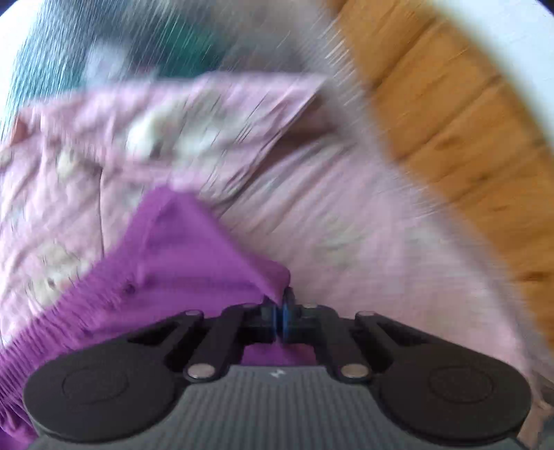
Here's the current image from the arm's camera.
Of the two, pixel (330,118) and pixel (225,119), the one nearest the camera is pixel (225,119).
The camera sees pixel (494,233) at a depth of 10.8 inches.
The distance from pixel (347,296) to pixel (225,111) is 7.7 inches.
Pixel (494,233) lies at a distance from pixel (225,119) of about 14.9 inches.
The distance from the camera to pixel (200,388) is 2.0 inches.
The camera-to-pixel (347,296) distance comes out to 8.5 inches.
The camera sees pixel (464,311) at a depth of 10.6 inches.
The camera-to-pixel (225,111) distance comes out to 8.0 inches.
